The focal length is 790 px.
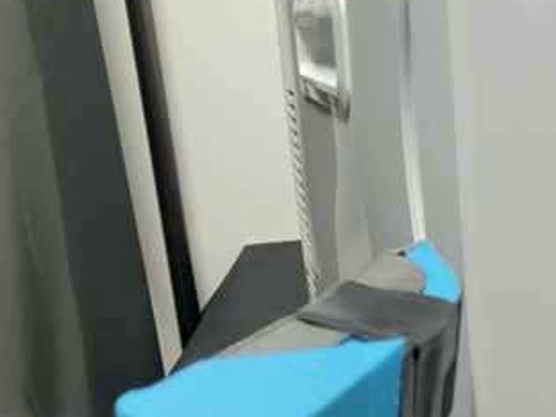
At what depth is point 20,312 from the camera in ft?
2.878

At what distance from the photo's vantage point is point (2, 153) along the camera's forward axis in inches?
33.80

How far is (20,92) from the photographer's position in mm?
861

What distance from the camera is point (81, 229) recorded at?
91.7cm

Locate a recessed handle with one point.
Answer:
[322,49]

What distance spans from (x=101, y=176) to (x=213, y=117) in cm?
15.6

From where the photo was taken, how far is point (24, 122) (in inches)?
34.01

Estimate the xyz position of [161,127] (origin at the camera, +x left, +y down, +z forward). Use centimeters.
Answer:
(14.3, -9.9, 98.8)

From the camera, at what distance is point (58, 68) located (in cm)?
88.8

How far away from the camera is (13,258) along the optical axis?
86.8 cm

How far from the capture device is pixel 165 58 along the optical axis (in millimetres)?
972

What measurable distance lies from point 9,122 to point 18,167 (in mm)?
48

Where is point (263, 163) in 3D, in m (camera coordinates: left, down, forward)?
(0.018, -0.056, 0.999)
